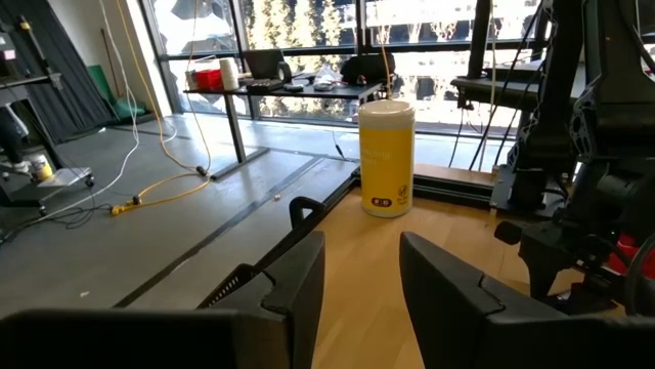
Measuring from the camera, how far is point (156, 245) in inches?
81.98

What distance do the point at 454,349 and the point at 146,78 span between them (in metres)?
5.116

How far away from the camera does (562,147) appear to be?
1.810ft

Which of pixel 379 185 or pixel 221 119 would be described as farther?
pixel 221 119

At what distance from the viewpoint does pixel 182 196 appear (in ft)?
8.685

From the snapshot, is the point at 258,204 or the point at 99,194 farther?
the point at 99,194

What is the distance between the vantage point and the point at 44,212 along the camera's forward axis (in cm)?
252.8

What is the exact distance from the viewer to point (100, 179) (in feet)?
9.971

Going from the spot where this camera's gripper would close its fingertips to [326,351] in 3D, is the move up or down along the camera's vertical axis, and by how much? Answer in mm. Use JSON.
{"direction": "down", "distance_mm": 187}

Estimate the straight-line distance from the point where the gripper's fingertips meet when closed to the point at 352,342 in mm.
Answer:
363

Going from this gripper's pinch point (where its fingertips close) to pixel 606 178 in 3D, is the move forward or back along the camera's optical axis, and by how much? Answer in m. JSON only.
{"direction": "forward", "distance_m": 0.229}

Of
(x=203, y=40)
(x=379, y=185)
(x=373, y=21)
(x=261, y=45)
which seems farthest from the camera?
(x=203, y=40)

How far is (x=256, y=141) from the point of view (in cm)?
365.1

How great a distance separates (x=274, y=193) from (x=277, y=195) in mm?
50

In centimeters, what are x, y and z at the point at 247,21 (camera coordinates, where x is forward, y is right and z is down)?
(365.9, -92.7, -185.1)

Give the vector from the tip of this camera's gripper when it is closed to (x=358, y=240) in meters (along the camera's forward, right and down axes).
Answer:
(0.500, 0.042, 0.077)

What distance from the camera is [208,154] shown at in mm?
3442

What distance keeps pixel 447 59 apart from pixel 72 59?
13.265 ft

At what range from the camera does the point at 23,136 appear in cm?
289.9

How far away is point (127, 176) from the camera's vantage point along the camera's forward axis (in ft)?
10.086

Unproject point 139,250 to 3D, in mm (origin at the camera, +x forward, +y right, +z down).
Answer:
(2039, -1183, 389)

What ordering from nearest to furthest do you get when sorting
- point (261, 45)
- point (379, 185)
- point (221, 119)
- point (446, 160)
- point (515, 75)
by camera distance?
1. point (379, 185)
2. point (515, 75)
3. point (446, 160)
4. point (261, 45)
5. point (221, 119)

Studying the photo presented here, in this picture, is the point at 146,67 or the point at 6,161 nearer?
the point at 6,161

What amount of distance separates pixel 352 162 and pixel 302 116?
1258 millimetres

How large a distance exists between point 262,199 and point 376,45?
1.830m

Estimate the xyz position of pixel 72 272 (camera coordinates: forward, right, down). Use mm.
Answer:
(1902, -1500, 489)

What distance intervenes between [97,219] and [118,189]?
1.649ft
